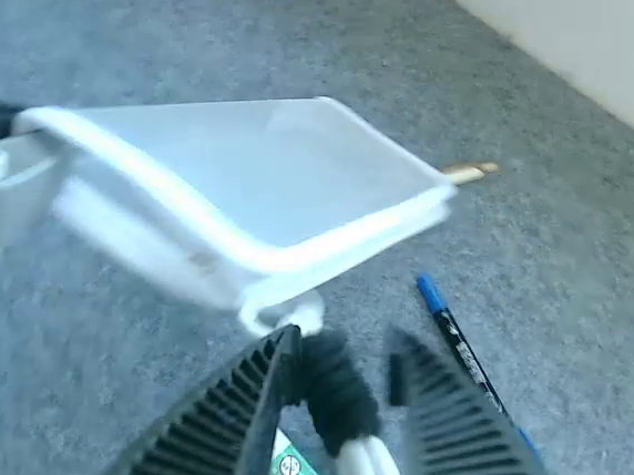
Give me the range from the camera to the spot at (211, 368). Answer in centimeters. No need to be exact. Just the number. 27
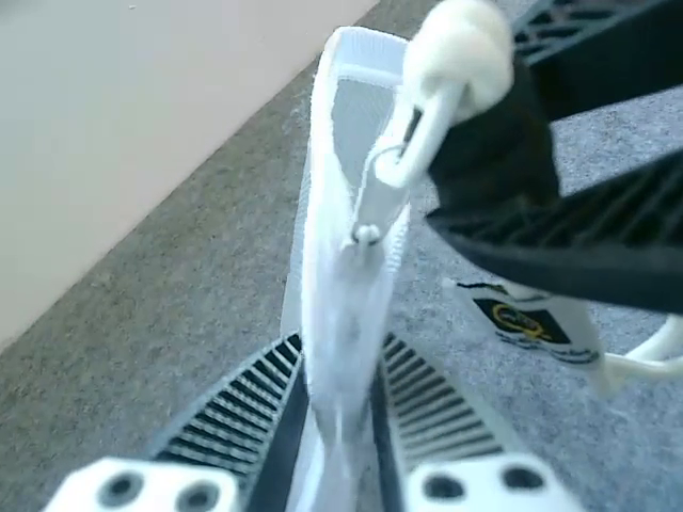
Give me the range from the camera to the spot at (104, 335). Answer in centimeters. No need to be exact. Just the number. 41
